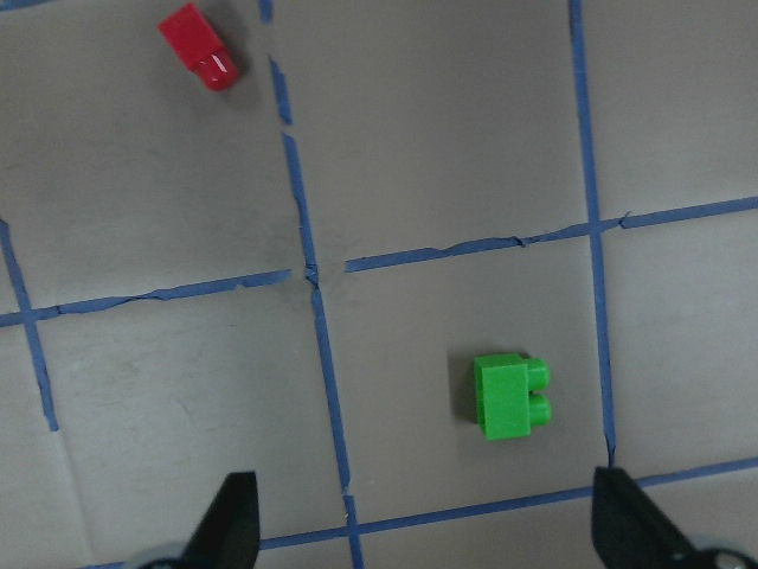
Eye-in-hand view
Along the tool axis, the green block seen at x=509, y=378 sits beyond the tool tip by 28.5 centimetres.
The lateral offset of the green block seen at x=509, y=378 from the gripper fingertips is 9.2 centimetres to the right.
